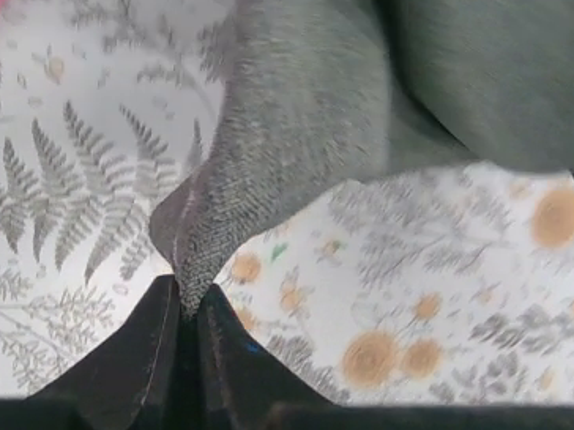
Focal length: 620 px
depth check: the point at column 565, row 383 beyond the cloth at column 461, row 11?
yes
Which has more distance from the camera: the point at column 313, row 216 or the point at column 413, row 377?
My answer is the point at column 413, row 377.
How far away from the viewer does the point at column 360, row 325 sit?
42.3 cm, roughly.
